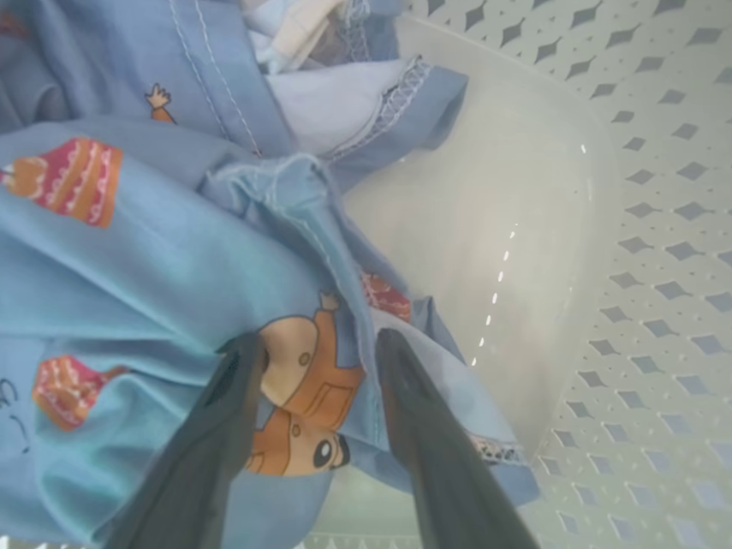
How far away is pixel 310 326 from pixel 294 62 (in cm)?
7.0

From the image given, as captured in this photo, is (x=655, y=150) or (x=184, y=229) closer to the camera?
(x=184, y=229)

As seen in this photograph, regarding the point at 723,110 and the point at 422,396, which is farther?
the point at 723,110

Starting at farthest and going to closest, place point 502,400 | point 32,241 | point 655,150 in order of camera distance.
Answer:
1. point 502,400
2. point 655,150
3. point 32,241

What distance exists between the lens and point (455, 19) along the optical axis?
0.12 metres

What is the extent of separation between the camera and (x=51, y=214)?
77 millimetres

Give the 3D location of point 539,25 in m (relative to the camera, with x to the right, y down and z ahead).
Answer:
(0.048, -0.069, 0.116)

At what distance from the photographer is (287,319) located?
0.10 meters

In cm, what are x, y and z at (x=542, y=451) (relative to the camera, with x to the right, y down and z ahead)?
(6.6, 6.7, 16.4)

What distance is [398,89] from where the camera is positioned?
0.12 meters

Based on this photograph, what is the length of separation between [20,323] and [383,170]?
10.8cm

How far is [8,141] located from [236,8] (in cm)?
6.4

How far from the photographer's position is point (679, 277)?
0.414 feet

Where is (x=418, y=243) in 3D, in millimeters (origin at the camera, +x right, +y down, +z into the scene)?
(17, -10, 147)

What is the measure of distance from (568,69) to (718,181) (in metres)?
0.05

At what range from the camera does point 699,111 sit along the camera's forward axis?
0.365 feet

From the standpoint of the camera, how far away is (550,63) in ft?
0.42

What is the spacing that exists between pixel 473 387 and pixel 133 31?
141 mm

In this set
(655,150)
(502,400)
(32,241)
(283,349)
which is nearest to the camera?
(32,241)

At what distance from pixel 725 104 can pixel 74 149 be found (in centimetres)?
15.1

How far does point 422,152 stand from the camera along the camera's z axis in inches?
5.54

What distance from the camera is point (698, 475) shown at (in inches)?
4.53
